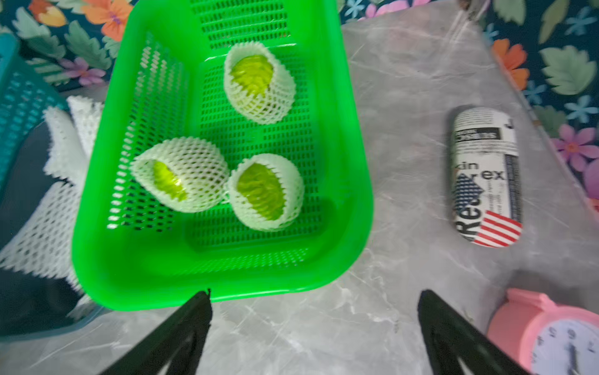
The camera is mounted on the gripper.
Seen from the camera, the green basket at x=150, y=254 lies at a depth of 22.4 cm.
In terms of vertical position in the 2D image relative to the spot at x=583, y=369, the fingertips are further up.
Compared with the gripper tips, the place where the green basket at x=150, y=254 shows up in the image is higher.
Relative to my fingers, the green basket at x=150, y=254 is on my left.
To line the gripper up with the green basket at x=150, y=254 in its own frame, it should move 17.2 cm to the left and 7.6 cm down.
